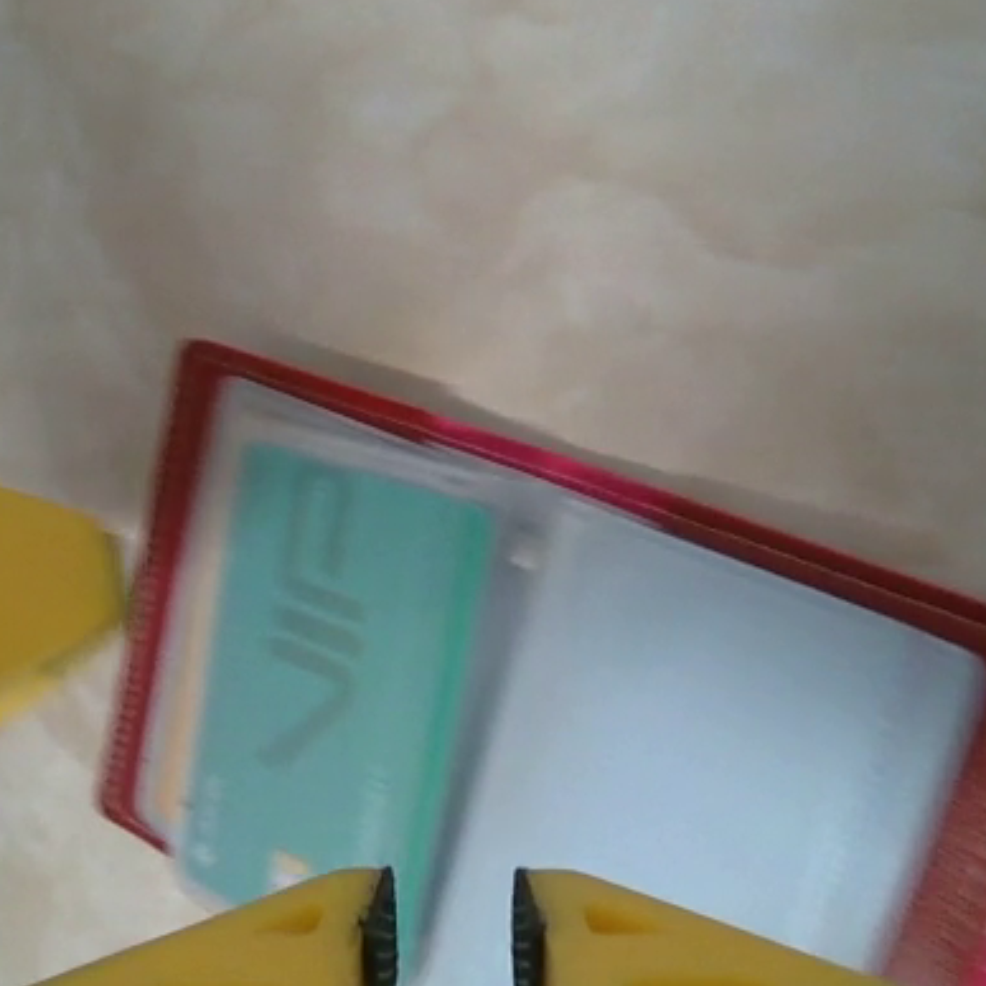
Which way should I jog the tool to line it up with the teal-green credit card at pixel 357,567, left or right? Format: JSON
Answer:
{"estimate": "left"}
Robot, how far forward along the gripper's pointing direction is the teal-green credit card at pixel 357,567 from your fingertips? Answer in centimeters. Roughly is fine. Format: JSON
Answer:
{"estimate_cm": 8}
